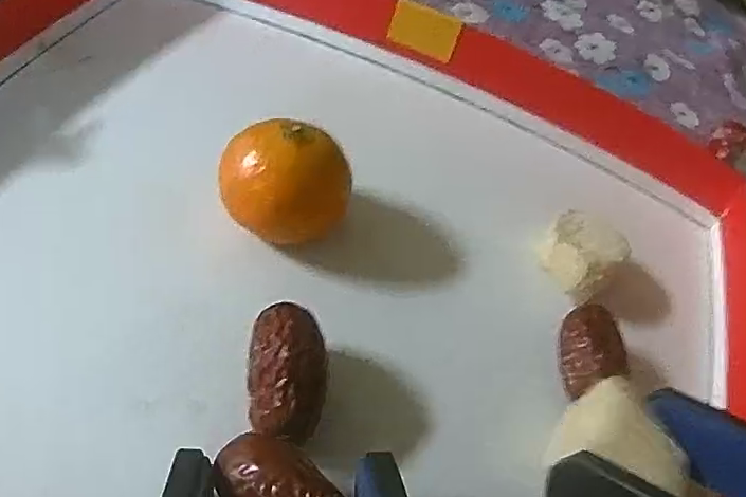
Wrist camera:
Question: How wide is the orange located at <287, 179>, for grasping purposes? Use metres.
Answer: 0.033 m

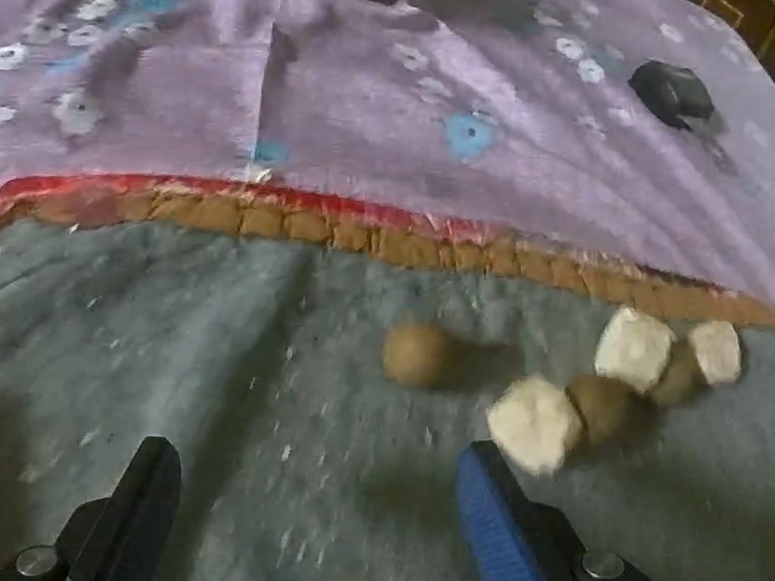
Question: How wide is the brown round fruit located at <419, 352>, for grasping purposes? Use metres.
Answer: 0.021 m

